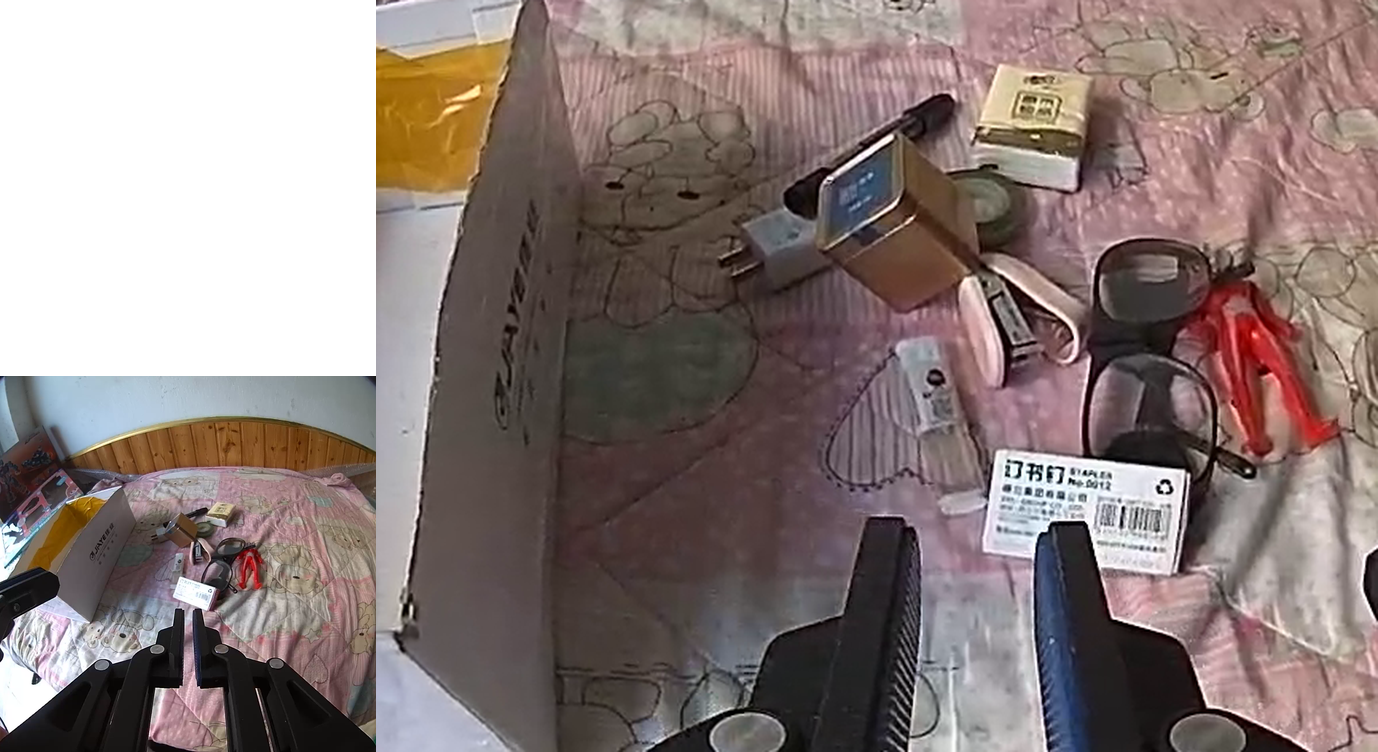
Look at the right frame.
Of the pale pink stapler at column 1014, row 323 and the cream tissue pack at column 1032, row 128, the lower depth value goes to the pale pink stapler.
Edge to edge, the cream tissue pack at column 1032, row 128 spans 5.7 centimeters.
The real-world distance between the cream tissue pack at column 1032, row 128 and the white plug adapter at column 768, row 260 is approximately 15.1 centimeters.
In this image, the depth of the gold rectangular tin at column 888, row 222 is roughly 39.0 centimeters.
